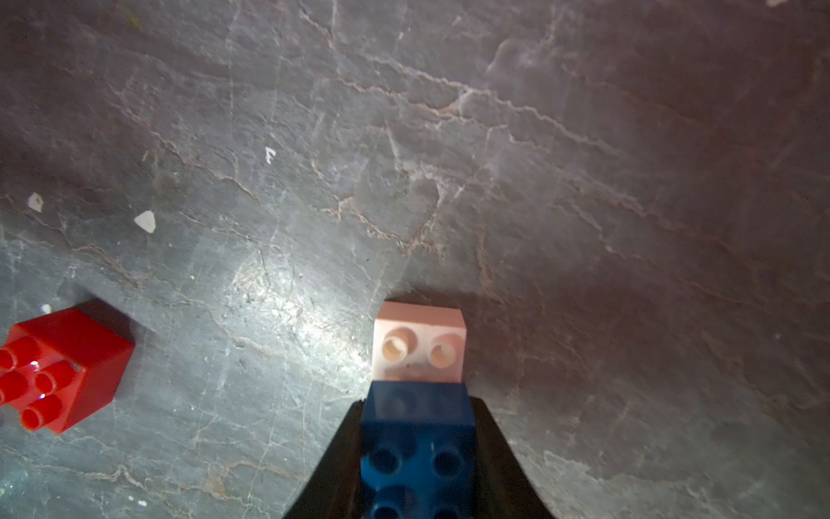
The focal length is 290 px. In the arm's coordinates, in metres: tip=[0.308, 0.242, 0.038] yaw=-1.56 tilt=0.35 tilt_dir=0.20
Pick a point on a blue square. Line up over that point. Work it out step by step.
Blue square: at (417, 450)
Going straight down, the gripper lands at: (411, 420)
Error right in the picture ≈ 0.002 m
Error up in the picture ≈ 0.002 m
Picture right, in the arm's axes = (cos(yaw), sin(yaw)) = (cos(-1.56), sin(-1.56)) = (0.011, -1.000)
Picture up, in the arm's axes = (-sin(yaw), cos(yaw)) = (1.000, 0.011)
Move = error right * picture right + error up * picture up = 0.002 * (0.011, -1.000) + 0.002 * (1.000, 0.011) = (0.002, -0.002) m
Target = tip + move = (0.308, 0.242) + (0.002, -0.002) = (0.310, 0.240) m
Distance to move = sqrt(0.002^2 + (-0.002)^2) = 0.003 m
Already lined up (within 0.02 m)? 0.003 < 0.02, so yes
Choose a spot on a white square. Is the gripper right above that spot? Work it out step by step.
White square: at (419, 341)
Going straight down, the gripper lands at: (411, 420)
Error right in the picture ≈ 0.002 m
Error up in the picture ≈ 0.022 m
Picture right, in the arm's axes = (cos(yaw), sin(yaw)) = (cos(-1.56), sin(-1.56)) = (0.011, -1.000)
Picture up, in the arm's axes = (-sin(yaw), cos(yaw)) = (1.000, 0.011)
Move = error right * picture right + error up * picture up = 0.002 * (0.011, -1.000) + 0.022 * (1.000, 0.011) = (0.022, -0.002) m
Target = tip + move = (0.308, 0.242) + (0.022, -0.002) = (0.330, 0.240) m
Distance to move = sqrt(0.022^2 + (-0.002)^2) = 0.022 m
Lined up (within 0.02 m)? 0.022 >= 0.02, so no
